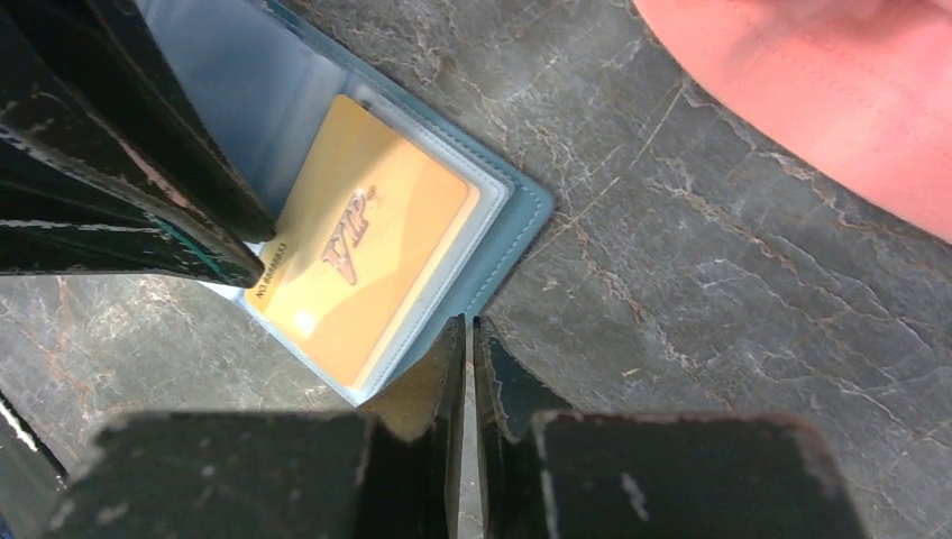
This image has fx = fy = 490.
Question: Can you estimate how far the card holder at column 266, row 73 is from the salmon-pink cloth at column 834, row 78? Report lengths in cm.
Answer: 16.4 cm.

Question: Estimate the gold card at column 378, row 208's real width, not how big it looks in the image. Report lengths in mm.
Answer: 56 mm.

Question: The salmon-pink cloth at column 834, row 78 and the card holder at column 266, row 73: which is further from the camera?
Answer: The card holder.

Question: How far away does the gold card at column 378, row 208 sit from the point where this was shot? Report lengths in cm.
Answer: 15.6 cm.

